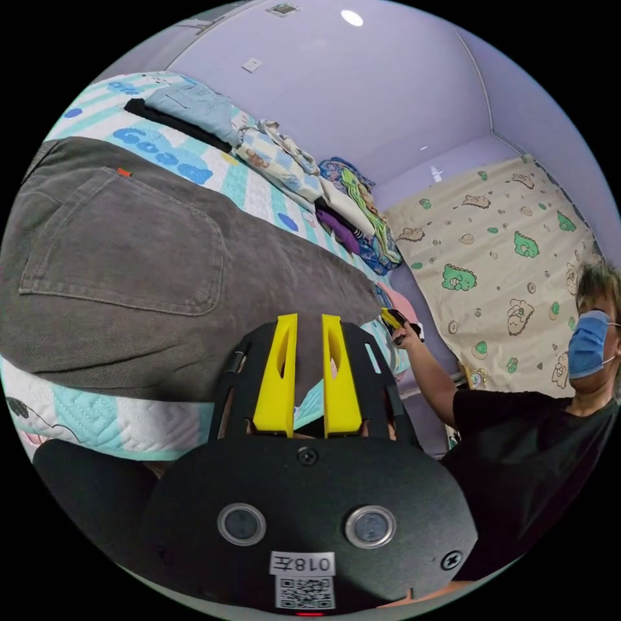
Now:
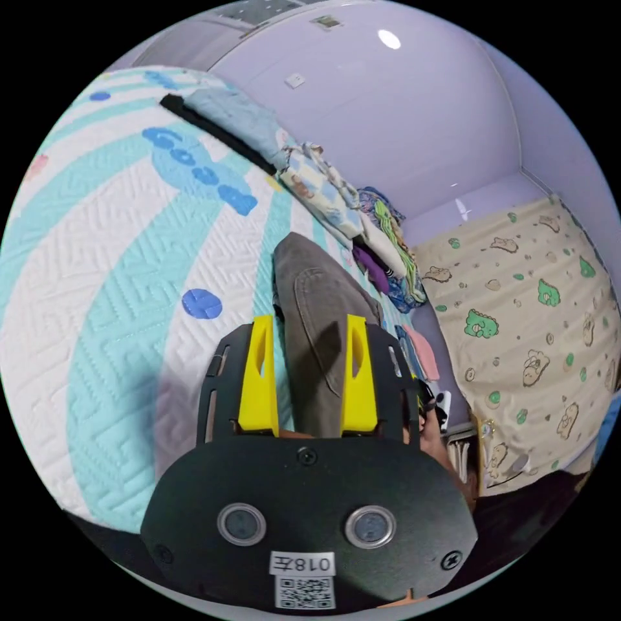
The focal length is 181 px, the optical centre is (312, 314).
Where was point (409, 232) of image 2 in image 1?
[380, 198]
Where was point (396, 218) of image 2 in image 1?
[366, 185]
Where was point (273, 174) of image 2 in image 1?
[229, 151]
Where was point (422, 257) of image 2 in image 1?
[394, 220]
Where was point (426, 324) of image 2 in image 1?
[404, 283]
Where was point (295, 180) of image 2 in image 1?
[249, 153]
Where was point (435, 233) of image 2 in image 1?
[405, 196]
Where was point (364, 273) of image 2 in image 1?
[330, 234]
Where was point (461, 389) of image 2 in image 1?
[446, 341]
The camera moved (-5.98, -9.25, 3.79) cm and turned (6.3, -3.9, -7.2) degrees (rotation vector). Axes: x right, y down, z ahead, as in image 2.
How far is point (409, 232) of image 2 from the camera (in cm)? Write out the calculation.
Match in image 1: (380, 198)
Lens distortion: too large to triangulate
Depth ≈ 181.8 cm
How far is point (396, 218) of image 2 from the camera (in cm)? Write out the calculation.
Match in image 1: (366, 185)
Lens distortion: too large to triangulate
Depth ≈ 174.3 cm
